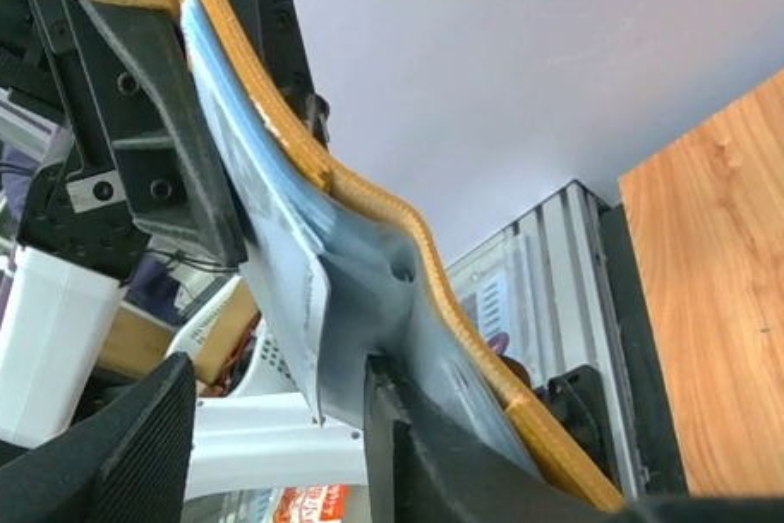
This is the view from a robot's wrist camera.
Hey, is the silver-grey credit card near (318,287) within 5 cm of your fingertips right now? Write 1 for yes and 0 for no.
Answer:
1
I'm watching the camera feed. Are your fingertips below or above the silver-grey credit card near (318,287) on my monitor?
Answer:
below
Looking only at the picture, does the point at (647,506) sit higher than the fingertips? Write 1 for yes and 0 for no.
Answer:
0
